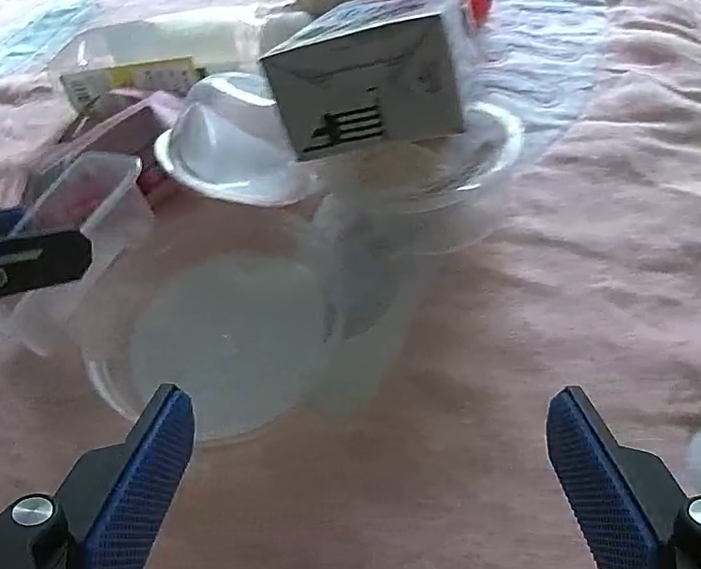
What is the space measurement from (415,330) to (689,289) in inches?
3.78

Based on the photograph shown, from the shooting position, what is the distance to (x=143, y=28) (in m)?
0.302

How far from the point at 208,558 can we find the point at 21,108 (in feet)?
1.230

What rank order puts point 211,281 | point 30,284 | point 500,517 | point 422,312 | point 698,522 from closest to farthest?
1. point 698,522
2. point 500,517
3. point 30,284
4. point 422,312
5. point 211,281

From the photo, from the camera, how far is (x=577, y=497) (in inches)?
3.77

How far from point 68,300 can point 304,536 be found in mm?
127

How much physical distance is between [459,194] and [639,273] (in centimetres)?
7.1

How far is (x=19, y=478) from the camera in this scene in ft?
0.578

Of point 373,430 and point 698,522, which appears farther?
point 373,430

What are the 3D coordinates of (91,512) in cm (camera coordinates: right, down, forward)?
(-4.0, 3.6, 7.8)

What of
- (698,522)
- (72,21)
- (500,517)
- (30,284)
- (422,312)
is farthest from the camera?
(72,21)

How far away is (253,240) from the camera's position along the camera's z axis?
0.231 m

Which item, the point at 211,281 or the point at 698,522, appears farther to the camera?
the point at 211,281

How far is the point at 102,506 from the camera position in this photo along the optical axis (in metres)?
0.079

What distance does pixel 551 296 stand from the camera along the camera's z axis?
0.185 metres

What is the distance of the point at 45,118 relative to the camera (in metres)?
0.348

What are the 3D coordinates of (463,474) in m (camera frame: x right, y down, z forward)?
(0.031, 0.054, 0.155)

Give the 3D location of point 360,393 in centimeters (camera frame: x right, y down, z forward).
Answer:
(0.3, 3.4, 17.8)

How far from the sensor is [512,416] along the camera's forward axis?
16.2 cm

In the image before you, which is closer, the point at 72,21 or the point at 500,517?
the point at 500,517

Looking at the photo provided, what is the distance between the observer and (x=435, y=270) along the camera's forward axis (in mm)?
203

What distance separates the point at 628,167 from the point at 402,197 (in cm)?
10.2

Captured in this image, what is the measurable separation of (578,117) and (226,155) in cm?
15.6
